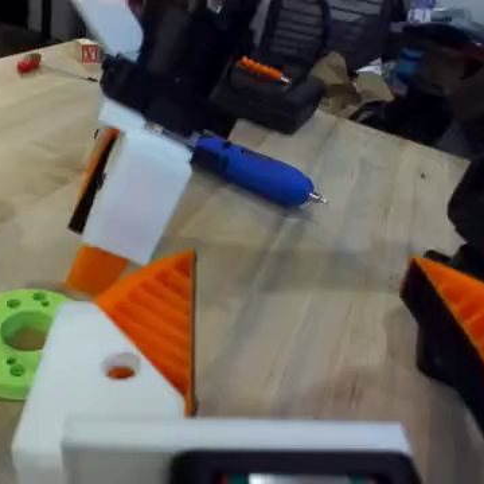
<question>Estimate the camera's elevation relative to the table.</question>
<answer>27.8 centimeters</answer>
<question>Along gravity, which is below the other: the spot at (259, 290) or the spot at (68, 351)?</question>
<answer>the spot at (259, 290)</answer>
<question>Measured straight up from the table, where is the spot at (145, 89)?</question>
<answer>20.0 centimeters</answer>
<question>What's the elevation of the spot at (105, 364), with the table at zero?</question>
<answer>20.4 centimeters</answer>
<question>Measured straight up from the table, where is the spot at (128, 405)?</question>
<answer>20.7 centimeters</answer>
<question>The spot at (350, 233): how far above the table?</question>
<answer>0.0 centimeters</answer>
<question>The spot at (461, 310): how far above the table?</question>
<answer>21.4 centimeters</answer>
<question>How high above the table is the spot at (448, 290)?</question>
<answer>21.4 centimeters</answer>
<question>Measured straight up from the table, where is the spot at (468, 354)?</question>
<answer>21.2 centimeters</answer>
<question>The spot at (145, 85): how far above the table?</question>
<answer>20.1 centimeters</answer>
